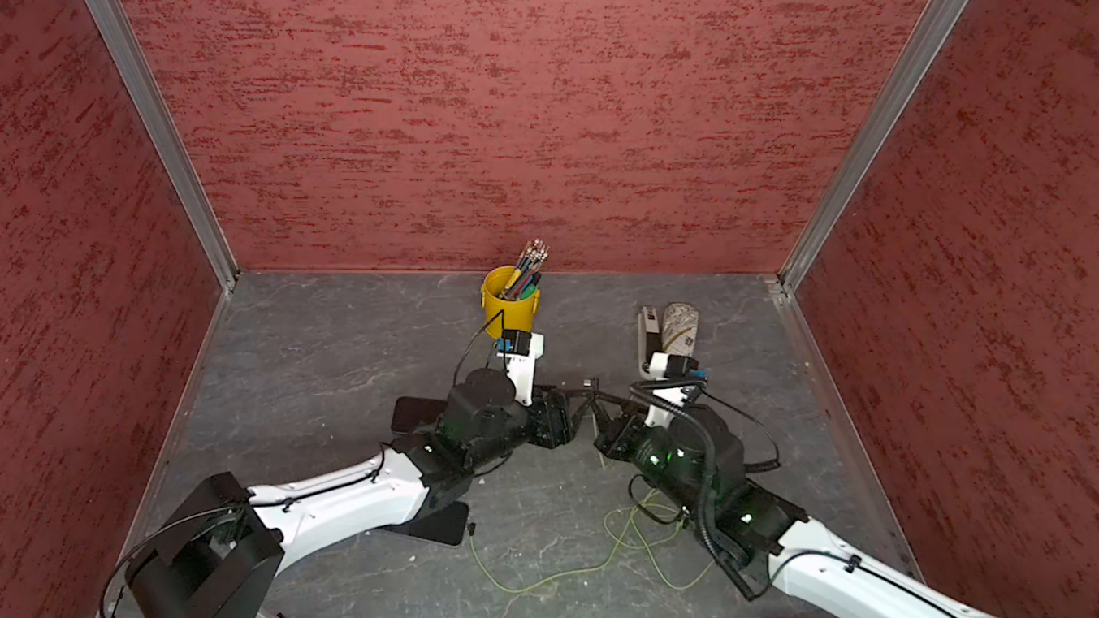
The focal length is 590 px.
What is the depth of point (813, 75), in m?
0.939
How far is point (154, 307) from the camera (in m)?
0.995
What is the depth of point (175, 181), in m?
1.063
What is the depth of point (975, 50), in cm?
81.5
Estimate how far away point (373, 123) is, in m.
0.994
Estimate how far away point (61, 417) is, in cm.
78.0
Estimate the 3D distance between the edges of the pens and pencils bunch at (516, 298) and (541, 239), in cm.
11.5
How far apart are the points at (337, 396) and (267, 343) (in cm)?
19.6
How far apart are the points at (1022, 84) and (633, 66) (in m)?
0.490
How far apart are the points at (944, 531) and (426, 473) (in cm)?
79.4
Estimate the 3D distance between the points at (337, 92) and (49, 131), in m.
0.399
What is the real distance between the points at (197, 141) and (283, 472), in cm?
59.5
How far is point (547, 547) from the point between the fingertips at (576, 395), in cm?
25.2
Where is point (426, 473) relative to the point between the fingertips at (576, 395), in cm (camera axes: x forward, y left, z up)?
-19.3, 18.5, -5.9
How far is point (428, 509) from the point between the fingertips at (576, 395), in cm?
27.5
